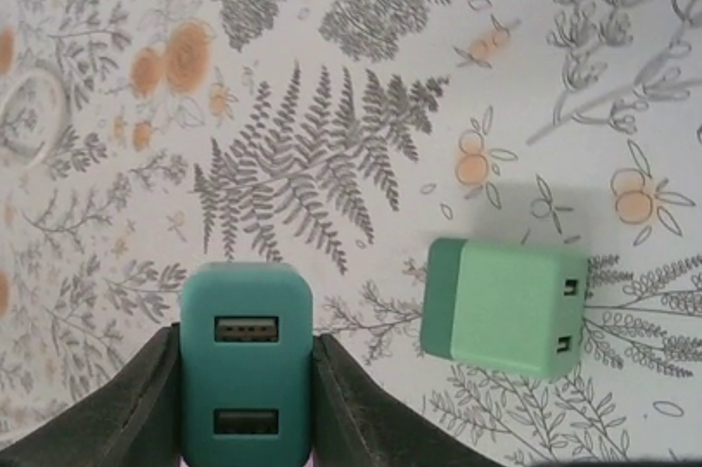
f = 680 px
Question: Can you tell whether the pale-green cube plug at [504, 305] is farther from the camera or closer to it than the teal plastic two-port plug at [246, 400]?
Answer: Farther.

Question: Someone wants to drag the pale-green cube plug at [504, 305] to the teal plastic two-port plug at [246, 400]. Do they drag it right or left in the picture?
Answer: Left.

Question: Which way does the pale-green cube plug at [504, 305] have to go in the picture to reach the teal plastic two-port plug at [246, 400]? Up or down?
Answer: Down.

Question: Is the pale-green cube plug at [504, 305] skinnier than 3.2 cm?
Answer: Nope.

